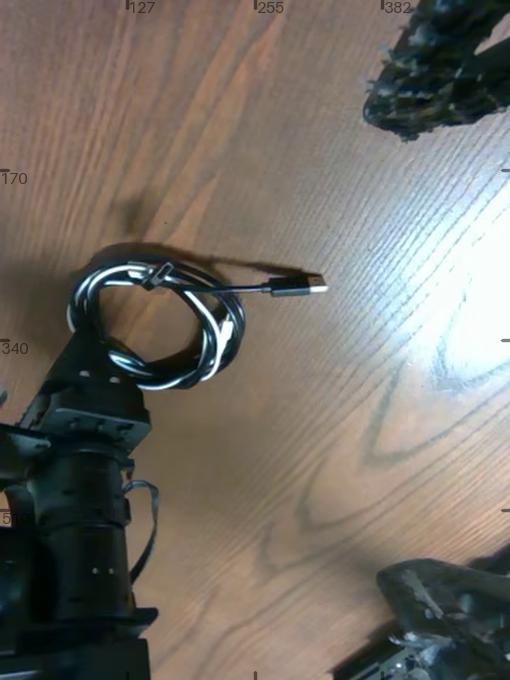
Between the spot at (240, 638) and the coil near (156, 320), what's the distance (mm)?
467
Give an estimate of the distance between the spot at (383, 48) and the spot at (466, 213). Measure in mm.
108
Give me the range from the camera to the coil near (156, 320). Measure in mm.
370
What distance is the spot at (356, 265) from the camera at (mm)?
322
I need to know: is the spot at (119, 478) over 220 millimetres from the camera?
yes
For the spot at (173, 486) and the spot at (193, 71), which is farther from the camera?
spot at (173, 486)
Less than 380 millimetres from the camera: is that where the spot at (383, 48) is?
yes
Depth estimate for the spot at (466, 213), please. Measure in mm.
294
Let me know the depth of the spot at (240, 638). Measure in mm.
587
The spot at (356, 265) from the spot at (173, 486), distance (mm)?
290
